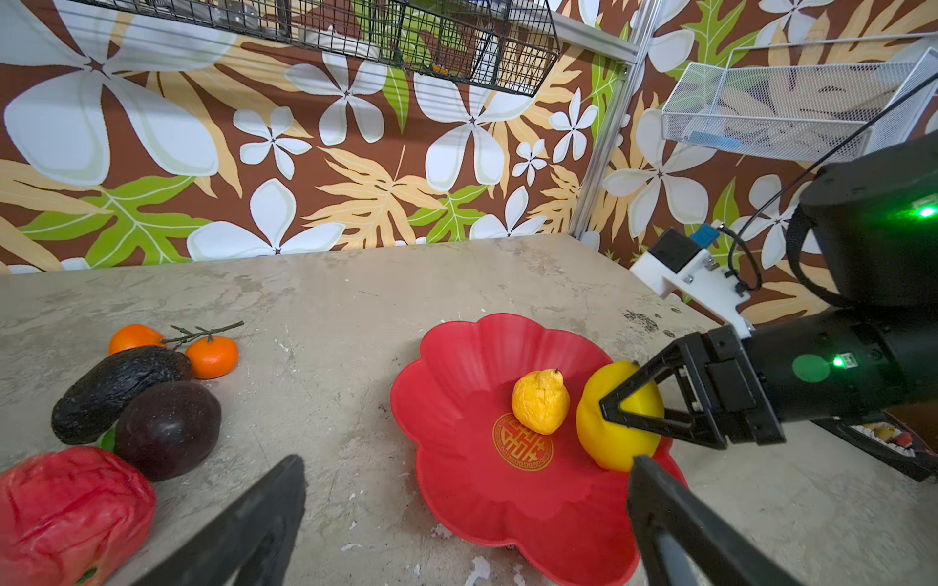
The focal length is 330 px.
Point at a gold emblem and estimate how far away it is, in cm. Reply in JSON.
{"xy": [525, 448], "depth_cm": 31.3}
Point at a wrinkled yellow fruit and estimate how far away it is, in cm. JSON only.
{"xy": [539, 397], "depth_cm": 31.4}
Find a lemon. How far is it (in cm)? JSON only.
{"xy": [610, 442], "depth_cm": 26.6}
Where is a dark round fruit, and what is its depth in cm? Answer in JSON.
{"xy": [171, 422], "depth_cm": 22.4}
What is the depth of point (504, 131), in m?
0.672
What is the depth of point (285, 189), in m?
0.528
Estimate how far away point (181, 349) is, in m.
0.342
